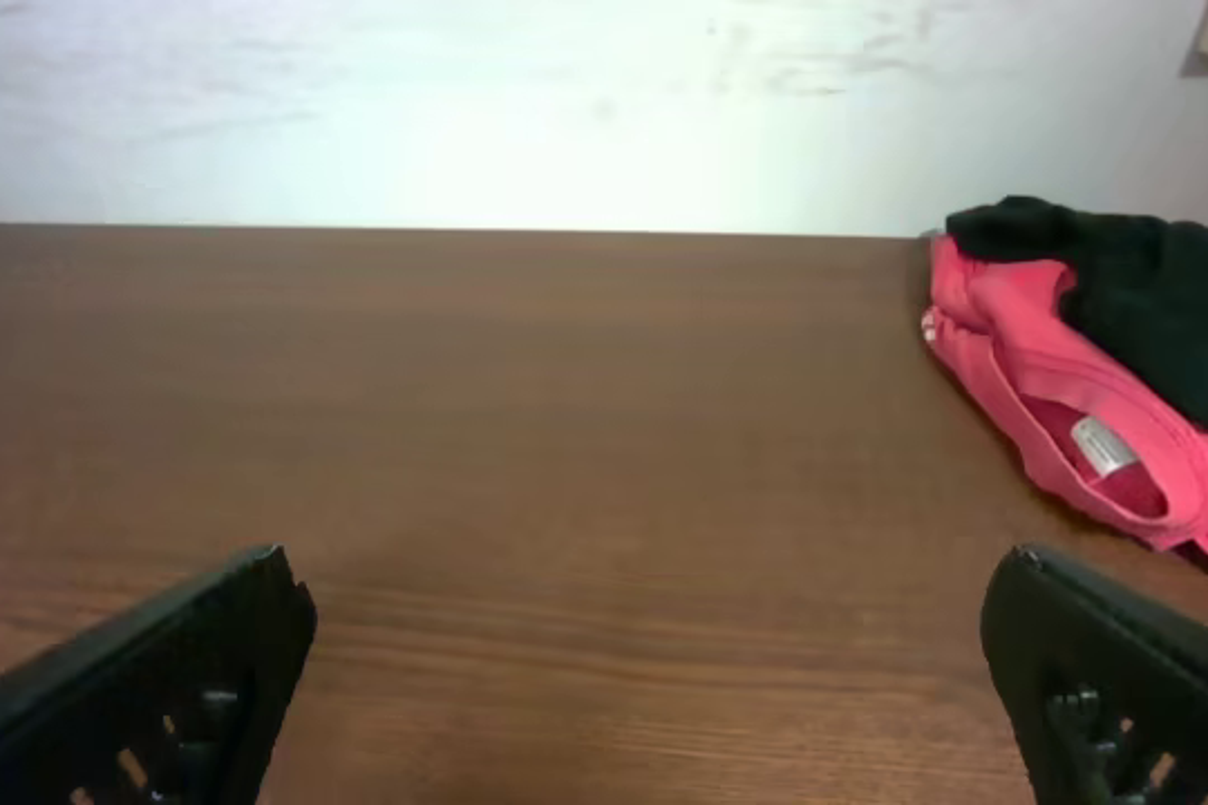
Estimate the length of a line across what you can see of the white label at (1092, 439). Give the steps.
Actual size ≈ 2.7 cm
Opposite edges: (1076, 424), (1119, 466)
Size in pixels = √((1119 − 1076)² + (466 − 424)²) = 60 px
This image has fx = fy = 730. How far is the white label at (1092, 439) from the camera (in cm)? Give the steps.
Distance = focal length × actual size / size in pixels = 730 × 2.7 / 60 = 32.9 cm
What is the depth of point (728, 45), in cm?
52.6
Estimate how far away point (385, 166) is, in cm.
59.7
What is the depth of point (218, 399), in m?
0.425
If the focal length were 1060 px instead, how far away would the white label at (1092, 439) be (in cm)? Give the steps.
Distance = focal length × actual size / size in pixels = 1060 × 2.7 / 60 = 47.7 cm
